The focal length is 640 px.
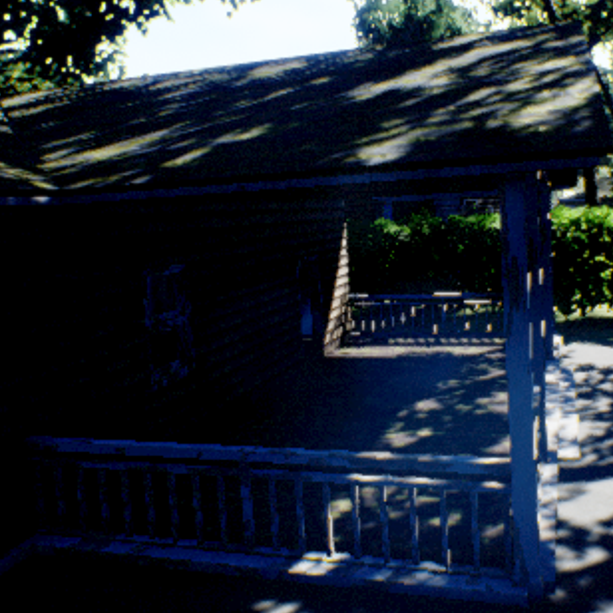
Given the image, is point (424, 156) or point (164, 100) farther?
point (164, 100)

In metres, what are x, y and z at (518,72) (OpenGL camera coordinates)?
(2.21, 2.44, -6.25)

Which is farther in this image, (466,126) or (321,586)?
(321,586)

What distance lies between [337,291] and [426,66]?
8.22 m

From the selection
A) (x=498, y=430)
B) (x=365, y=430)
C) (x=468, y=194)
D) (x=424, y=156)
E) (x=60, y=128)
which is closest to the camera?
(x=424, y=156)

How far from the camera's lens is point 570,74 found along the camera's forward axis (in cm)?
574

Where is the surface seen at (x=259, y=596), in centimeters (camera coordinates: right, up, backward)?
(-37, -249, -581)

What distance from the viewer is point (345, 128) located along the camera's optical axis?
551cm

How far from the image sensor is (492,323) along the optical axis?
56.2 ft

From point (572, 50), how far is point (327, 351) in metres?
9.15

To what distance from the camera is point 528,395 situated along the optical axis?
484 centimetres

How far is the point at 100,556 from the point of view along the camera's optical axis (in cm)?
657

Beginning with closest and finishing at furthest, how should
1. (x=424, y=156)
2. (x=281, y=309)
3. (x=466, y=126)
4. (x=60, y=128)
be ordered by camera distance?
(x=424, y=156) → (x=466, y=126) → (x=60, y=128) → (x=281, y=309)

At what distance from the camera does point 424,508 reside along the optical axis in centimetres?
678

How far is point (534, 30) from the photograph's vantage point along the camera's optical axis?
28.1ft

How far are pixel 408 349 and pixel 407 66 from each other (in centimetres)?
776

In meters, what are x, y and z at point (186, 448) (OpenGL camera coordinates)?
(-1.07, -1.29, -6.20)

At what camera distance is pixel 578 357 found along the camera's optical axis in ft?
41.7

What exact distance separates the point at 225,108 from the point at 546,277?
282 inches

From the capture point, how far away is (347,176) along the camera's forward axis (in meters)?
4.60

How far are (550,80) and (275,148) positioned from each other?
270cm

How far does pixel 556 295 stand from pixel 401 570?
12807mm

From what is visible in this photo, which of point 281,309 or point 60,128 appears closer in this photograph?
point 60,128
